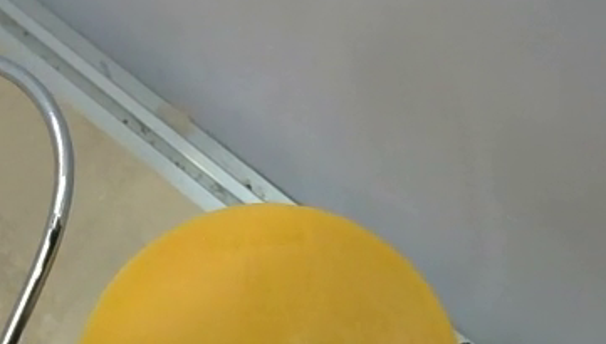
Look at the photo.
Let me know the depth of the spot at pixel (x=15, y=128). 501 mm
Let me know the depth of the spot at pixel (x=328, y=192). 478 mm
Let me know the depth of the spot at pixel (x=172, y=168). 509 mm
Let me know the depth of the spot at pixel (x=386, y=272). 144 mm
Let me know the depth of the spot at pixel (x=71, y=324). 466 mm
